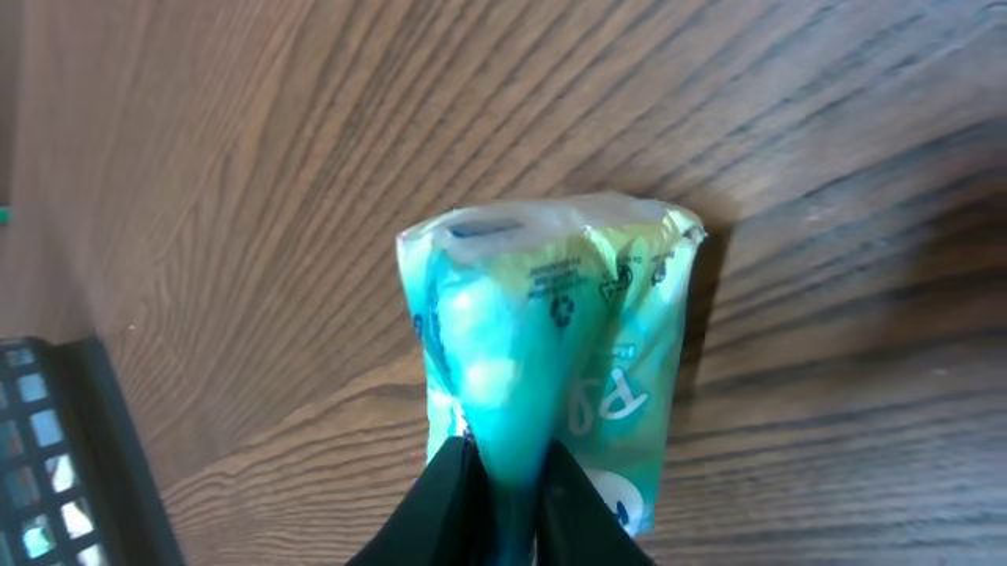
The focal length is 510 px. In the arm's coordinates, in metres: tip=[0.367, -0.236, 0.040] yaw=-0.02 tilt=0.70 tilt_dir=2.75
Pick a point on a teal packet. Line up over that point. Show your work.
Teal packet: pixel (543, 346)
Going straight down, the gripper lands at: (609, 388)
Offset right in the image ≈ 0.012 m, ignoring height (the point only appears left of the landing spot because of the viewpoint)
Offset up in the image ≈ 0.028 m
Image right, in the arm's axes = (cos(yaw), sin(yaw)) = (cos(-0.02), sin(-0.02)) = (1.000, -0.020)
Image up, in the arm's axes = (-sin(yaw), cos(yaw)) = (0.020, 1.000)
Move = offset right · image right + offset up · image up = 0.012 · (1.000, -0.020) + 0.028 · (0.020, 1.000) = (0.013, 0.028) m
Goal = tip + move = (0.367, -0.236) + (0.013, 0.028) = (0.380, -0.208) m
Length of the move = √(0.013² + 0.028²) = 0.031 m
Lined up already (within 0.02 m)? 0.031 ≥ 0.02, so no
